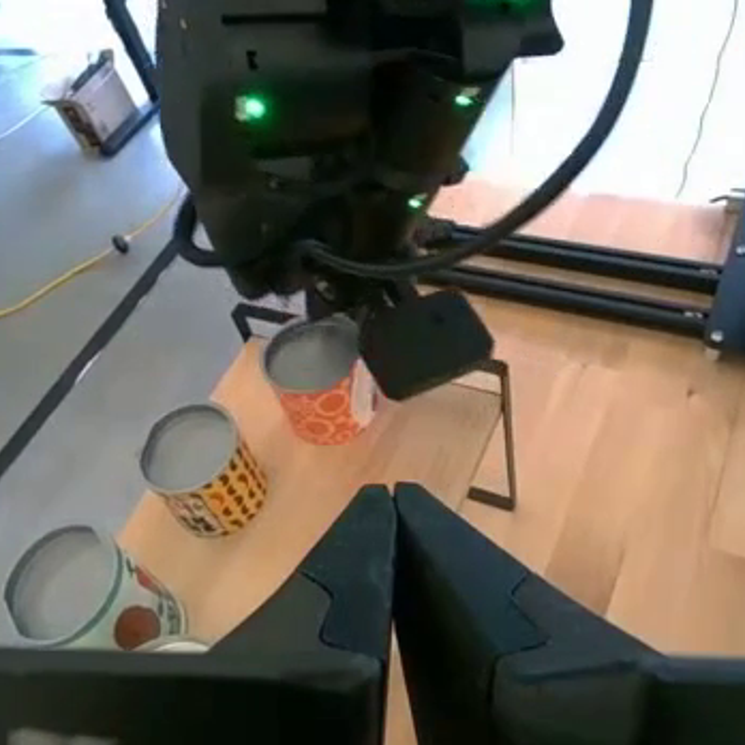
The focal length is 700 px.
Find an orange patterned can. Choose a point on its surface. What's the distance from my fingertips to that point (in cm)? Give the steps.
Where the fingertips would meet: at (384, 514), depth ≈ 11.0 cm
Orange patterned can: at (317, 373), depth ≈ 41.1 cm
Ahead = object depth - fingertip depth = 41.1 - 11.0 = 30.1 cm
Right of the fingertips ≈ -1.2 cm
Down from the fingertips ≈ -3.0 cm
Straight-line distance = √(ahead² + right² + down²) = √(30.1² + (-1.2)² + (-3.0)²) = 30.3 cm
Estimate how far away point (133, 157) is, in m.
2.73
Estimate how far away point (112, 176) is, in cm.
268.4
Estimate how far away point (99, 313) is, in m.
2.19
